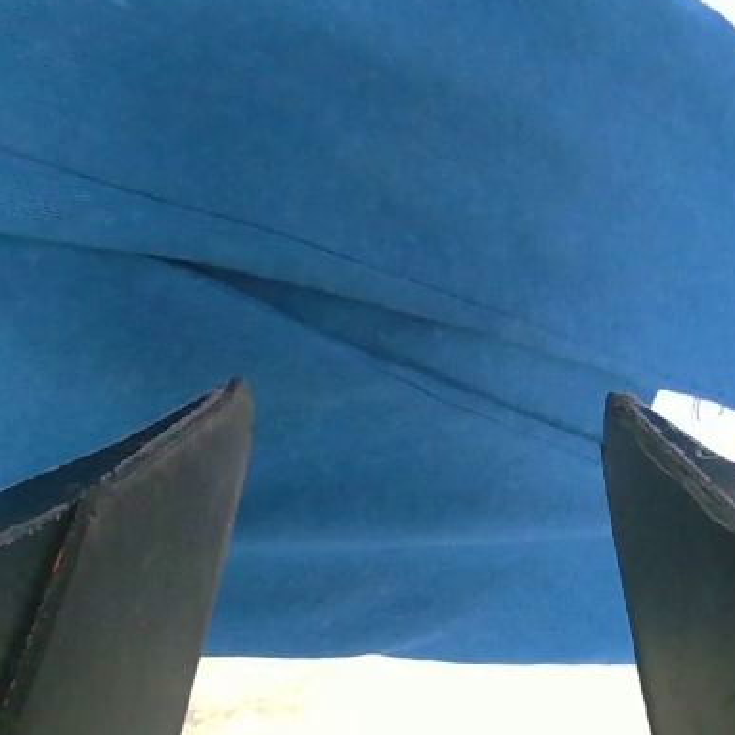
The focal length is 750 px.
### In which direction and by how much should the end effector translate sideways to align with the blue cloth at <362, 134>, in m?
left: 0.017 m

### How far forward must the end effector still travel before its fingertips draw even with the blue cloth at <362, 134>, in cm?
around 6.4 cm

